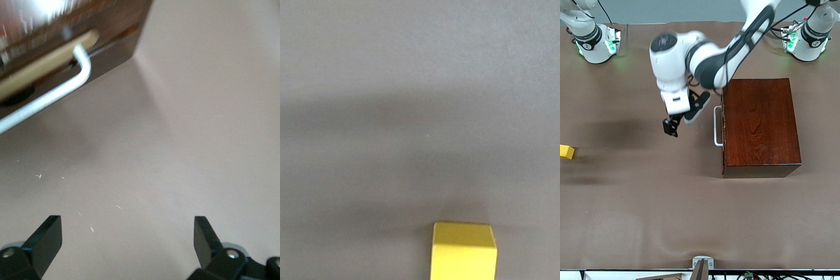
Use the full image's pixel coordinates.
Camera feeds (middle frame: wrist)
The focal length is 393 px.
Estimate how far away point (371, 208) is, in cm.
33.8
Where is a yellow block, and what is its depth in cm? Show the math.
Pixel: (464, 263)
Endpoints: (430, 262), (496, 266)
Span in pixels = √((496 − 430)² + (266 − 262)²) = 66 px
True span ≈ 5.0 cm
Depth = focal length × true span / span in pixels = 393 × 5.0 / 66 = 29.8 cm
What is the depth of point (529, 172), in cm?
32.7
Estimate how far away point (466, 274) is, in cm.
30.0
